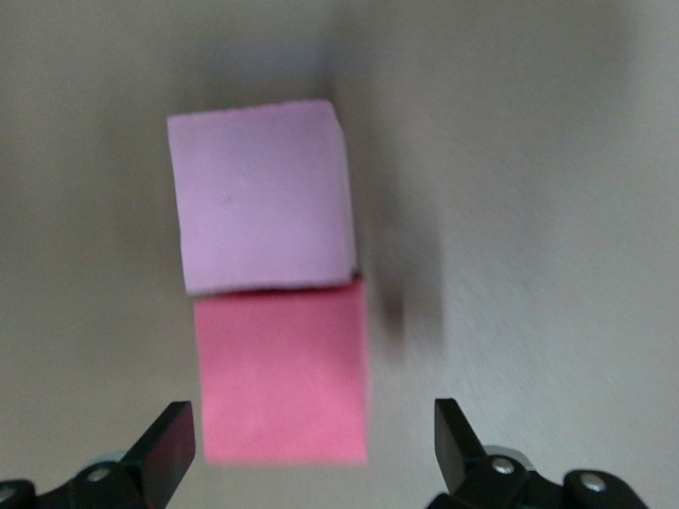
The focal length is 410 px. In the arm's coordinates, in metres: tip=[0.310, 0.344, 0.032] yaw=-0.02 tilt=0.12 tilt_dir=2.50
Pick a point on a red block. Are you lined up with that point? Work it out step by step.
Red block: pixel (284, 371)
Going straight down, the gripper lands at: (314, 405)
Gap right in the image ≈ -0.007 m
Gap up in the image ≈ 0.020 m
Image right, in the arm's axes = (cos(yaw), sin(yaw)) = (cos(-0.02), sin(-0.02)) = (1.000, -0.020)
Image up, in the arm's axes = (-sin(yaw), cos(yaw)) = (0.020, 1.000)
Move = gap right × image right + gap up × image up = -0.007 × (1.000, -0.020) + 0.020 × (0.020, 1.000) = (-0.007, 0.020) m
New position = tip + move = (0.310, 0.344) + (-0.007, 0.020) = (0.303, 0.364) m
Length of the move = √((-0.007)² + 0.020²) = 0.021 m
Lined up (within 0.02 m)? 0.021 ≥ 0.02, so no
